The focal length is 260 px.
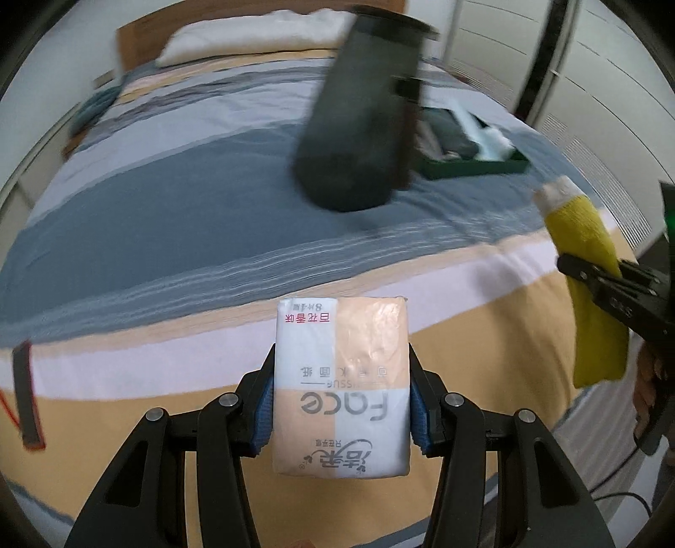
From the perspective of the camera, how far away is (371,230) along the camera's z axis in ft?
0.89

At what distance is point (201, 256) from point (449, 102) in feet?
1.98

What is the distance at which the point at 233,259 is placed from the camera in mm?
241

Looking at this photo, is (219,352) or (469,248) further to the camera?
(469,248)

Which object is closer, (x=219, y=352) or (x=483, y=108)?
(x=219, y=352)

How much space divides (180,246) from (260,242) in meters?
0.09

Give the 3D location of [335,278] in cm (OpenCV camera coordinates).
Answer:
(-0.2, -0.9, 24.0)

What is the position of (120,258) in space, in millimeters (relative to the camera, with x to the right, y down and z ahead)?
(-262, -35, 231)

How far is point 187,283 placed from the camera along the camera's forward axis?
22.5cm

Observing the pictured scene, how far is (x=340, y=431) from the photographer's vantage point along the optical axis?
0.08m

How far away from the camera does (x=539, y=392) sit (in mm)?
193

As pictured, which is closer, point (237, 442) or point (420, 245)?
point (237, 442)

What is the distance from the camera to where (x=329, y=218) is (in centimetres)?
27.6

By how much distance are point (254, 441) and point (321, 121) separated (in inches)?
10.50

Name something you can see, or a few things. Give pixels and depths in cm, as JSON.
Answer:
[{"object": "tissue pack", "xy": [341, 384], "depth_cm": 8.5}, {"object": "bed", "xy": [168, 219], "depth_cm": 26.3}]

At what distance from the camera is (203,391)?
0.18 meters

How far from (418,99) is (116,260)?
1.190ft

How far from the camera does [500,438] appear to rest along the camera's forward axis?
6.1cm
